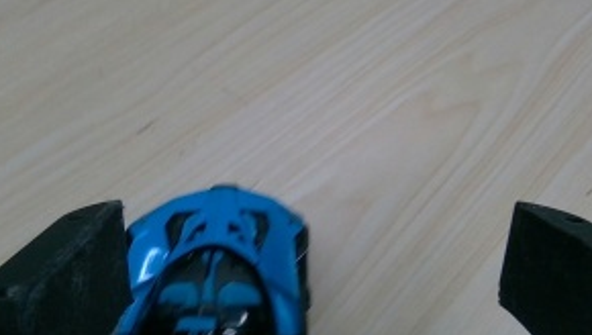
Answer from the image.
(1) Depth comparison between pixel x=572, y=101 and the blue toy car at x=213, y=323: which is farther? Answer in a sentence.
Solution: Pixel x=572, y=101 is more distant.
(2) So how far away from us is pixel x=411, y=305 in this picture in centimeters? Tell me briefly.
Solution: Approximately 16.3 cm.
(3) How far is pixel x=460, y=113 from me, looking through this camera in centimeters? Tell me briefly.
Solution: 21.8 cm, roughly.
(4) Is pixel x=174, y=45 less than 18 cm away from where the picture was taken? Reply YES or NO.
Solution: NO
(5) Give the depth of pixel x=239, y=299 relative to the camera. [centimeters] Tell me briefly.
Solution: Looks like 13.3 cm.
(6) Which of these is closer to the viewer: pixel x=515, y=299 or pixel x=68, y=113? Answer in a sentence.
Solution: Pixel x=515, y=299 is nearer.
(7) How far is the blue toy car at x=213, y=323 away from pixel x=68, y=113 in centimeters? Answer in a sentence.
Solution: My estimate is 15.7 cm.
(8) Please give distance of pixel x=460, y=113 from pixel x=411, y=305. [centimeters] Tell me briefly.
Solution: Somewhere around 10.1 cm.
